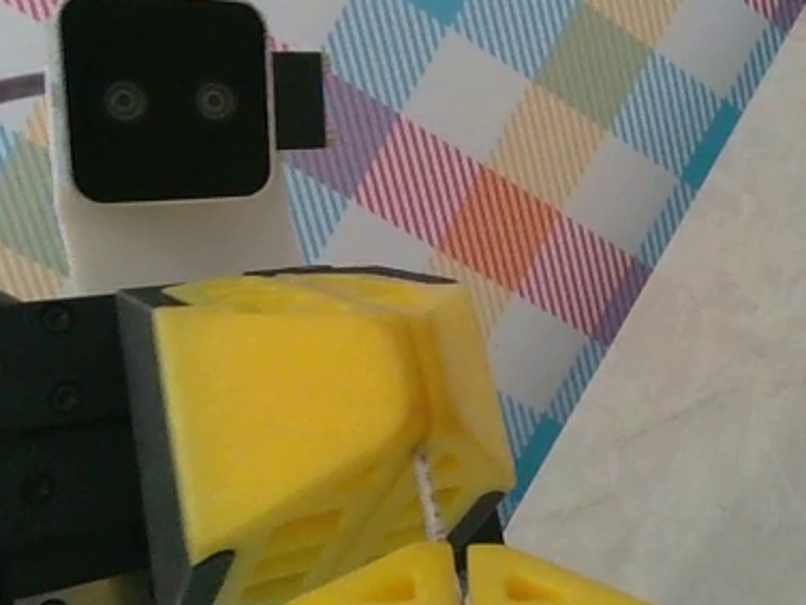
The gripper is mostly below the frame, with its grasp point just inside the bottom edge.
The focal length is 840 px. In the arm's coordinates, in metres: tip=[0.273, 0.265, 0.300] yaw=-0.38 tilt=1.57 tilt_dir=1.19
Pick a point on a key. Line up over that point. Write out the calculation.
Key: at (422, 490)
Spot straight below the gripper: right of the picture
Gap right in the picture: about -0.003 m
Gap up in the picture: about 0.016 m
Picture right, in the arm's axes = (cos(yaw), sin(yaw)) = (cos(-0.38), sin(-0.38)) = (0.929, -0.371)
Picture up, in the arm's axes = (-sin(yaw), cos(yaw)) = (0.371, 0.929)
Move = gap right * picture right + gap up * picture up = -0.003 * (0.929, -0.371) + 0.016 * (0.371, 0.929) = (0.003, 0.016) m
Goal = tip + move = (0.273, 0.265) + (0.003, 0.016) = (0.276, 0.281) m
Length of the move = sqrt(0.003^2 + 0.016^2) = 0.016 m
Lined up before the move (within 0.02 m)? 0.016 < 0.02, so yes
